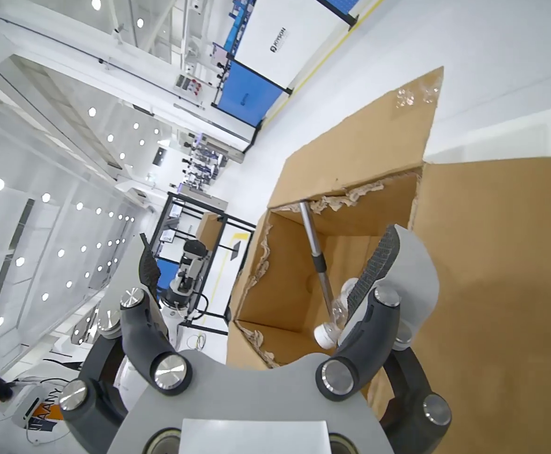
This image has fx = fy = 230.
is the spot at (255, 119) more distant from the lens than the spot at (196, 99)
yes
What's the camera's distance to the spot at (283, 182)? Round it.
0.4 meters
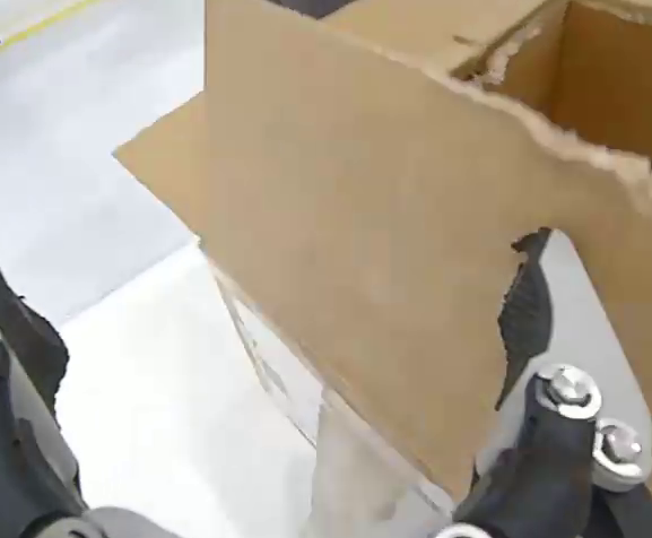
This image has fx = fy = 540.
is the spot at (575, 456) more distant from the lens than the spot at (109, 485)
no
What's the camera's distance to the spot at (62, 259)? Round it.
1.4 meters
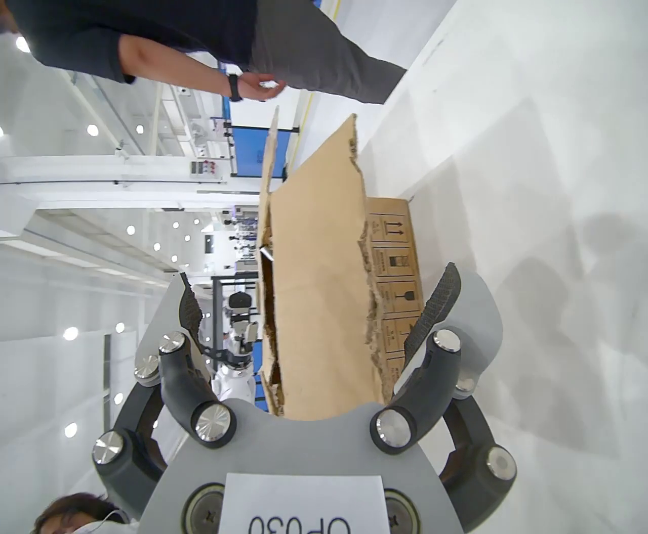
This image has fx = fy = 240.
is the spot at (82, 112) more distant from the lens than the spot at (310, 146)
yes
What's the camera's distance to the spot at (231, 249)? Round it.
6.2 meters
